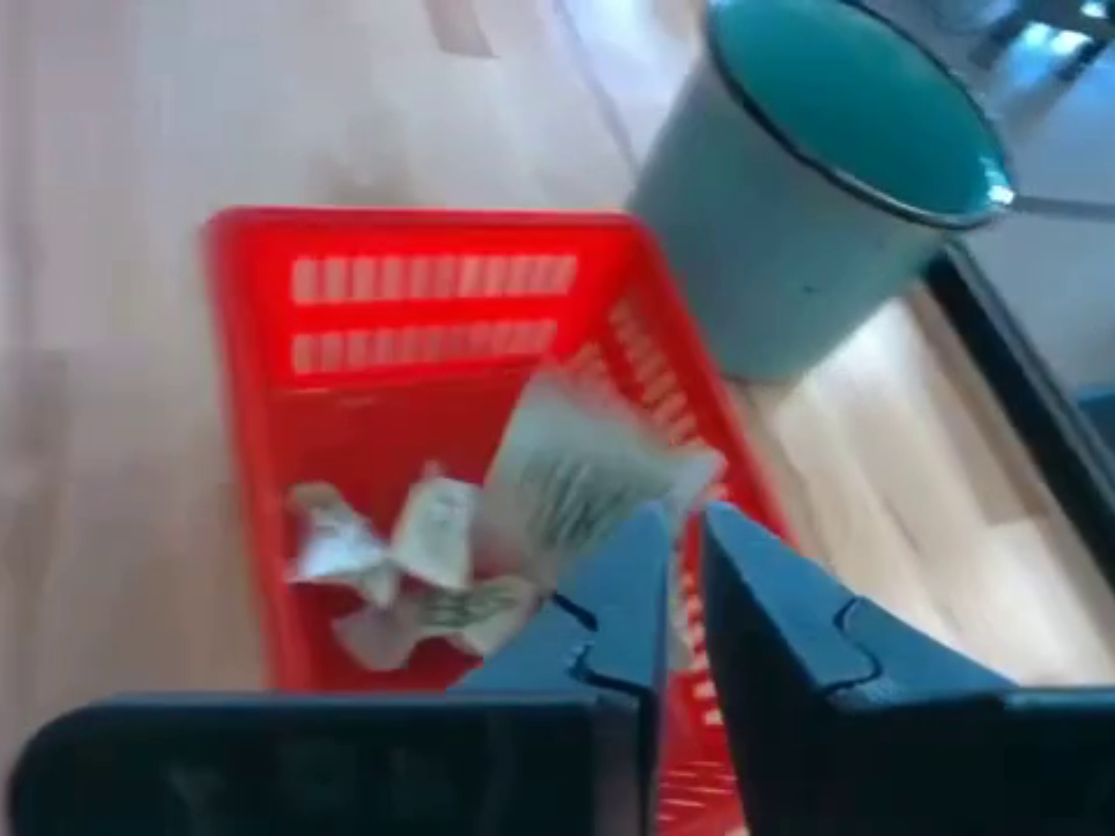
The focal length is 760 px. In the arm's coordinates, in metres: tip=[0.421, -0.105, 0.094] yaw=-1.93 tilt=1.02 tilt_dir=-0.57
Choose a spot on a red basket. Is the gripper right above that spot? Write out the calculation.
Red basket: pixel (396, 312)
Where the gripper would land: (532, 718)
Error right in the image ≈ -0.054 m
Error up in the image ≈ 0.092 m
Image right, in the arm's axes = (cos(yaw), sin(yaw)) = (cos(-1.93), sin(-1.93)) = (-0.352, -0.936)
Image up, in the arm's axes = (-sin(yaw), cos(yaw)) = (0.936, -0.352)
Move = error right × image right + error up × image up = -0.054 × (-0.352, -0.936) + 0.092 × (0.936, -0.352) = (0.105, 0.018) m
New position = tip + move = (0.421, -0.105) + (0.105, 0.018) = (0.526, -0.087) m
Length of the move = √(0.105² + 0.018²) = 0.107 m
Lined up (within 0.02 m)? 0.107 ≥ 0.02, so no
